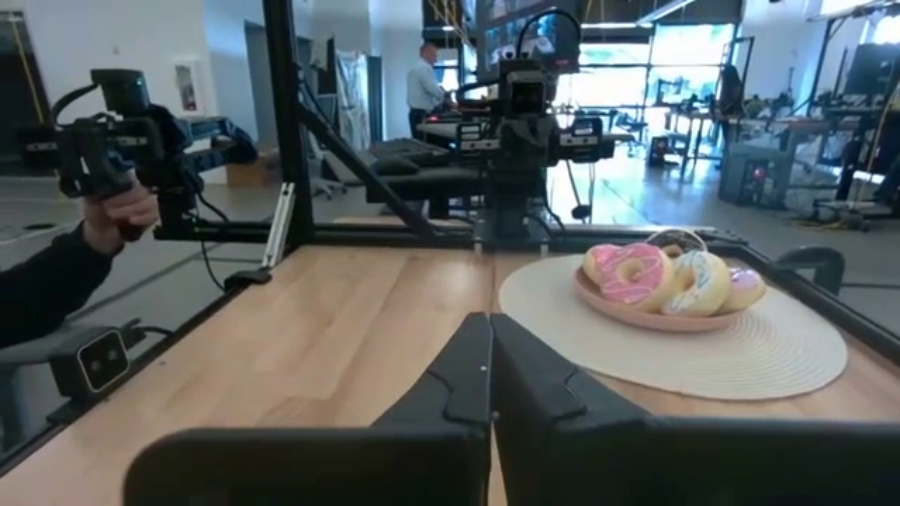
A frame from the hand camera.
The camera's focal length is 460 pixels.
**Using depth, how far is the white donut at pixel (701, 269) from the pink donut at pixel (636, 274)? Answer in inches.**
2.6 in

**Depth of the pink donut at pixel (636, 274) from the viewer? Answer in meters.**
0.517 m

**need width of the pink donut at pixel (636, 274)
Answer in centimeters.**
8.2 cm

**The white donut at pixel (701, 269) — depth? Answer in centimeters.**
48.0 cm

